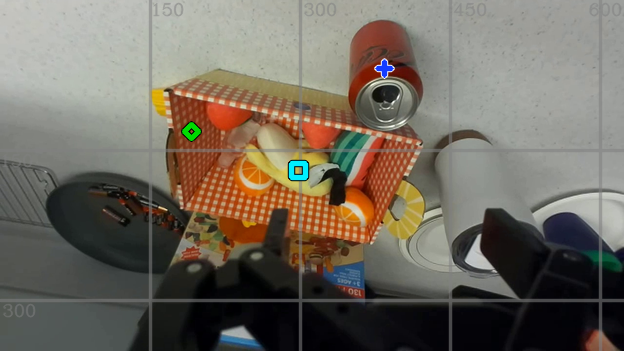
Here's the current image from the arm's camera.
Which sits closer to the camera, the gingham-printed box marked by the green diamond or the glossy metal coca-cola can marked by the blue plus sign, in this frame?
glossy metal coca-cola can
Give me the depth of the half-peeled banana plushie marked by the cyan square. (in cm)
45.0
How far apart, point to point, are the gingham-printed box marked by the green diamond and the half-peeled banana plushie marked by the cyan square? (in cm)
13.5
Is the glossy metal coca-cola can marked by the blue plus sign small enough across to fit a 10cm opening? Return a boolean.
True
